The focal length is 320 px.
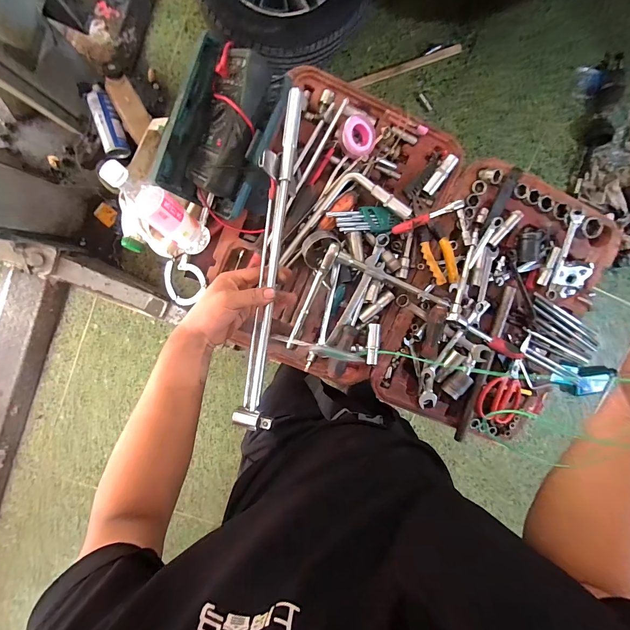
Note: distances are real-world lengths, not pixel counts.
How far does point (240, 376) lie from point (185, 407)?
3.380ft

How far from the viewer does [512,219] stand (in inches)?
23.47

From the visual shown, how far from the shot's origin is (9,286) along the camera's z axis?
1232mm

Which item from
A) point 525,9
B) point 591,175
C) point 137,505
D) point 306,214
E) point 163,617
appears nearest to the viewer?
point 163,617

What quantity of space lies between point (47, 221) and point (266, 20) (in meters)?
1.026

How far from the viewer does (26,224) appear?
101.2 cm

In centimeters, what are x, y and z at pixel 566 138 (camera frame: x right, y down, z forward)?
(105.0, -73.8, 136.3)

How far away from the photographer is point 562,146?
1.371m

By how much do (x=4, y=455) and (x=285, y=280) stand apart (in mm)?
1683

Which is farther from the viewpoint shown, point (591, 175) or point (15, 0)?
point (591, 175)

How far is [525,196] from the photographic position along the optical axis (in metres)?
0.596

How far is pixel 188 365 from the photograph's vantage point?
40.5 centimetres

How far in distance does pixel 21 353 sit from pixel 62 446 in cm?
43.6

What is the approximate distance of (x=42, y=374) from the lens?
130.9cm

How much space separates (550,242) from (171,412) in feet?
2.415

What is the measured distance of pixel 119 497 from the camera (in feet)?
1.114

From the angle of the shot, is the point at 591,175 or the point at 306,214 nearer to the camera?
the point at 306,214

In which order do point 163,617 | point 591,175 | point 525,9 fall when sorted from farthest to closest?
point 591,175
point 525,9
point 163,617

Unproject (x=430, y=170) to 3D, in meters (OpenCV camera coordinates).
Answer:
(0.213, -0.269, 0.597)

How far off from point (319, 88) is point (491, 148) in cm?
112.7

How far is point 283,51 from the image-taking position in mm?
1107

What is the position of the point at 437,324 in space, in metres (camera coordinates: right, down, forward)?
(0.221, 0.018, 0.583)
